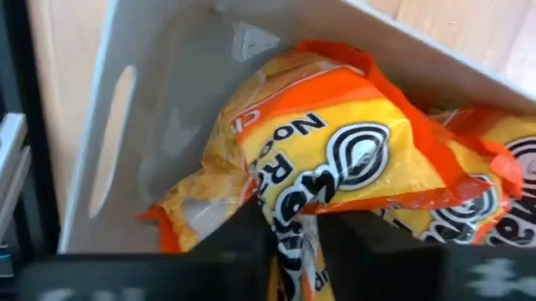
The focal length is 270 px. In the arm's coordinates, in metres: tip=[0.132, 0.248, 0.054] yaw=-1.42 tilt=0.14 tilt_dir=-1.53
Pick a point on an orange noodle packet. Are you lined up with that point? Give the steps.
Orange noodle packet: at (335, 167)
Spot straight below the gripper: (294, 196)
Offset right in the image ~ 0.004 m
Offset up in the image ~ 0.027 m
Image right, in the arm's axes = (cos(yaw), sin(yaw)) = (cos(-1.42), sin(-1.42)) = (0.150, -0.989)
Image up, in the arm's axes = (-sin(yaw), cos(yaw)) = (0.989, 0.150)
Move = offset right * image right + offset up * image up = 0.004 * (0.150, -0.989) + 0.027 * (0.989, 0.150) = (0.027, 0.000) m
Goal = tip + move = (0.132, 0.248) + (0.027, 0.000) = (0.159, 0.248) m
Length of the move = sqrt(0.027**2 + 0.000**2) = 0.027 m
Lined up (within 0.02 m)? 0.027 >= 0.02, so no
